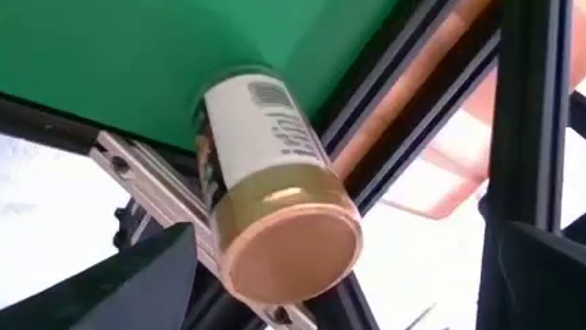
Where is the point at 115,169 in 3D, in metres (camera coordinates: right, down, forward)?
(-0.099, 0.002, 0.254)

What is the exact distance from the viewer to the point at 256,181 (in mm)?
184

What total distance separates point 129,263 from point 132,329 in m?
0.011

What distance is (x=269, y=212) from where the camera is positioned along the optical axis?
174mm

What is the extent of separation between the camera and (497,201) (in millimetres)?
160

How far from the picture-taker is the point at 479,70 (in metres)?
0.275

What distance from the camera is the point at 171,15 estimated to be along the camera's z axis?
218 millimetres

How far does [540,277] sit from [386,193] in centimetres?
24.6

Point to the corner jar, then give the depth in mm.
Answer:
(267, 203), 176 mm

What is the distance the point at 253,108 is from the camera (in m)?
0.213

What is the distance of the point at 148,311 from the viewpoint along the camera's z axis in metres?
0.081

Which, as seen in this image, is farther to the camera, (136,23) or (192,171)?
(192,171)

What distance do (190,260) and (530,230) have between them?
0.259 feet

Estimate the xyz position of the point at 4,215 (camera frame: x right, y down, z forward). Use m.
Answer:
(-0.585, 0.103, 0.930)

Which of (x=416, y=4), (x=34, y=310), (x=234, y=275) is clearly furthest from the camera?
(x=416, y=4)

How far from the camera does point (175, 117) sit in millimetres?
257

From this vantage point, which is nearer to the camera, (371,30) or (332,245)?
(332,245)
